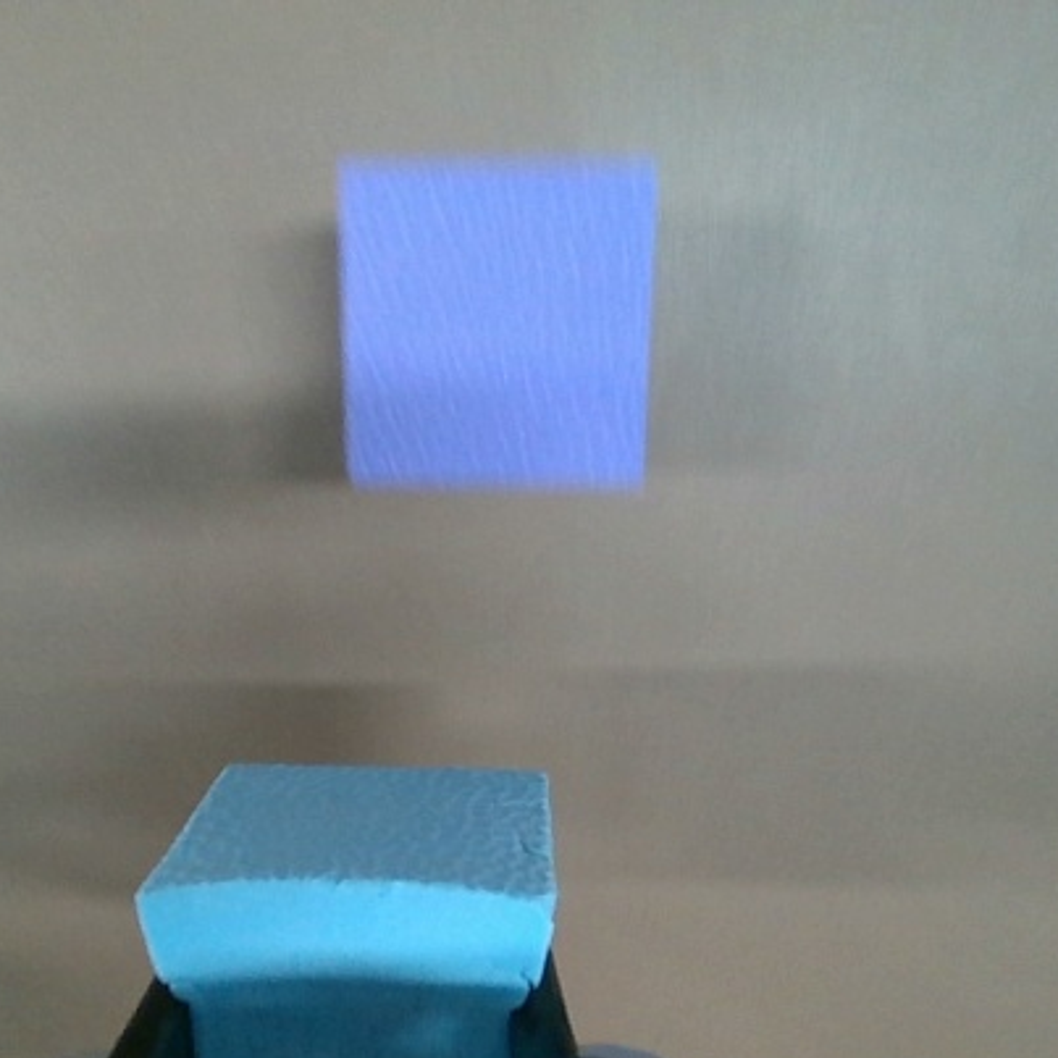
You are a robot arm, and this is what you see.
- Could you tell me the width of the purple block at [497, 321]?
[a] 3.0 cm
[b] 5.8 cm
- [b]
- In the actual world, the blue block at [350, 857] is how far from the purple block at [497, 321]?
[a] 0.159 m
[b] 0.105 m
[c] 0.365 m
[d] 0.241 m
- [b]
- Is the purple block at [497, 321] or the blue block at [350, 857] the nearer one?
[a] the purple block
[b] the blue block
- [b]
